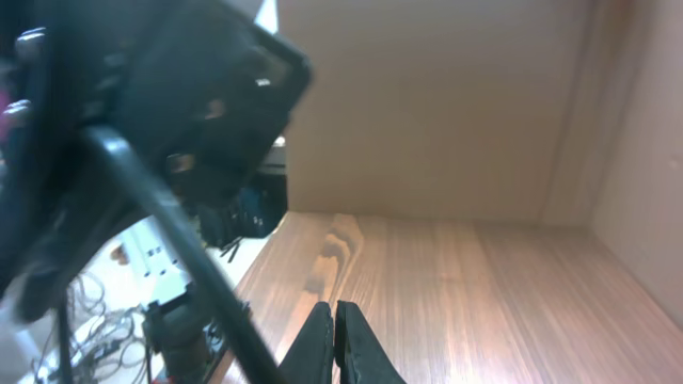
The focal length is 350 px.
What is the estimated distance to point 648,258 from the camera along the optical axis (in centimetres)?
66.0

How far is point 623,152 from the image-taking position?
2.405ft

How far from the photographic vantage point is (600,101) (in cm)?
74.8

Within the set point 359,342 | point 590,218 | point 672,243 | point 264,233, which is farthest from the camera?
point 264,233

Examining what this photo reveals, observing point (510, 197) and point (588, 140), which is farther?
point (510, 197)

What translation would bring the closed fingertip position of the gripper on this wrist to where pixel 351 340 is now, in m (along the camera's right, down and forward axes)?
(0.003, -0.005, -0.025)

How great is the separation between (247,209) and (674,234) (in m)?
2.131

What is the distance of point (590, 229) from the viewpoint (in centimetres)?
84.8

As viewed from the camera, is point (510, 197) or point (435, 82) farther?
point (510, 197)

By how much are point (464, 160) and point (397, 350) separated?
50.3 cm

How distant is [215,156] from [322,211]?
0.883 metres

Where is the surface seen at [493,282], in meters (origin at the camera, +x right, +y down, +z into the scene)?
(0.317, 0.185, 0.701)

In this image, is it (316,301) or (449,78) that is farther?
(449,78)

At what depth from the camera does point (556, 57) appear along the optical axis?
2.422 ft

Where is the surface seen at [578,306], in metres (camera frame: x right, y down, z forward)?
(0.443, 0.212, 0.629)

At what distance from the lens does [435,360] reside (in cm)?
54.0

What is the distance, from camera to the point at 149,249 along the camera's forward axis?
1.418 ft

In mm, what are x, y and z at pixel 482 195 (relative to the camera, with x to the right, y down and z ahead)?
(373, 11, 887)

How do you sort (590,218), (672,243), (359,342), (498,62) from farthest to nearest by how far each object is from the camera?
(590,218) > (498,62) > (672,243) > (359,342)

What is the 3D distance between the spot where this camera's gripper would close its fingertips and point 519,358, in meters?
0.572

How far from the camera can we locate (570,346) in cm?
55.3

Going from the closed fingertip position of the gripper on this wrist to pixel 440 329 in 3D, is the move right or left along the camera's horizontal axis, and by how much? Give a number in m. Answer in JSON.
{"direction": "right", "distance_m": 0.178}

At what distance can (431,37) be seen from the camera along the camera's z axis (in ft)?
2.549

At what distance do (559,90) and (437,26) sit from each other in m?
0.306

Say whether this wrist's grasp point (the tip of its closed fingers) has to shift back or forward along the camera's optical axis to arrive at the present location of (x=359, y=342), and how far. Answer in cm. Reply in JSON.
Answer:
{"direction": "back", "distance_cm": 2.7}

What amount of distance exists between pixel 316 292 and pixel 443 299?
9.75 inches

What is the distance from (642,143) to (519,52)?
30.3cm
